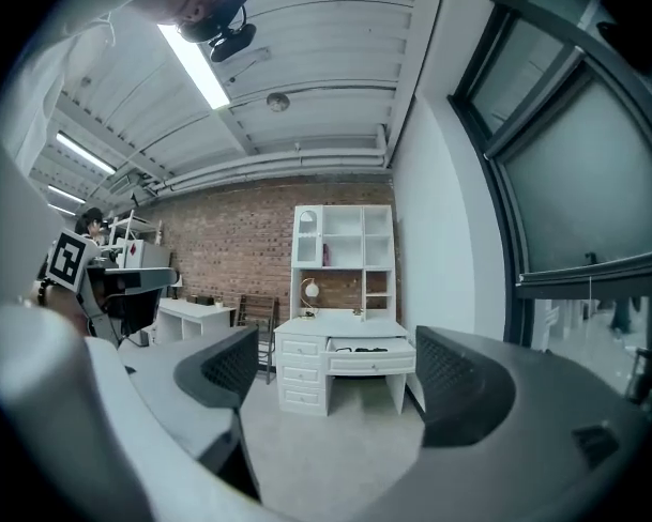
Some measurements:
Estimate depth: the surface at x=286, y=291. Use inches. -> Estimated at 77.4 in.
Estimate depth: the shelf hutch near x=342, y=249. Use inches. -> Estimated at 73.8 in.
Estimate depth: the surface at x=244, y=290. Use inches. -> Estimated at 79.4 in.
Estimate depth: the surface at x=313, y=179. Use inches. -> Estimated at 83.2 in.
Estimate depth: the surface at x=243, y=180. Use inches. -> Estimated at 86.7 in.
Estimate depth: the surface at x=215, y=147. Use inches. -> Estimated at 72.8 in.
